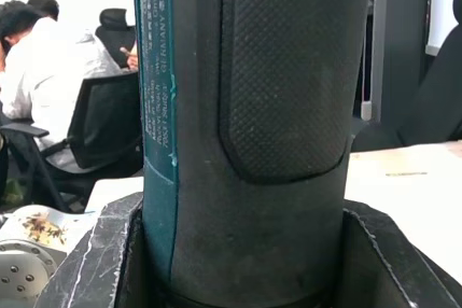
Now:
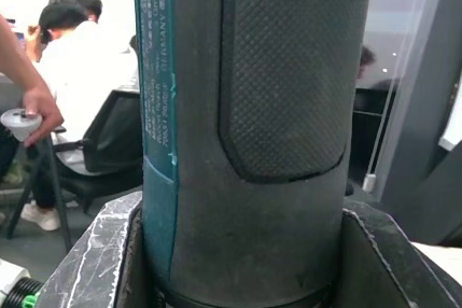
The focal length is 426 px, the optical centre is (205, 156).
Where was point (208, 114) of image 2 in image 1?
moved
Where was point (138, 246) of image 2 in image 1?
on the gripper
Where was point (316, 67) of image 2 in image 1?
on the gripper
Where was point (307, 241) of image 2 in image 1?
on the gripper
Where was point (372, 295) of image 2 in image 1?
on the gripper
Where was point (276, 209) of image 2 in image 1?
on the gripper
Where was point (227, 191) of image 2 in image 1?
moved
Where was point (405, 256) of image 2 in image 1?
on the gripper
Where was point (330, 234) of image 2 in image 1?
on the gripper
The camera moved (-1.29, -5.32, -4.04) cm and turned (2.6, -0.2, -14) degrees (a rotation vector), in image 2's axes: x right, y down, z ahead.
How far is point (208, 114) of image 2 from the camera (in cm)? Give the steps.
Match in image 1: it moved, so can't triangulate
Depth: about 6.1 cm
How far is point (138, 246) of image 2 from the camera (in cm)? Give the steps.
Match in image 1: it moves with the camera, so can't triangulate
Depth: about 7.7 cm
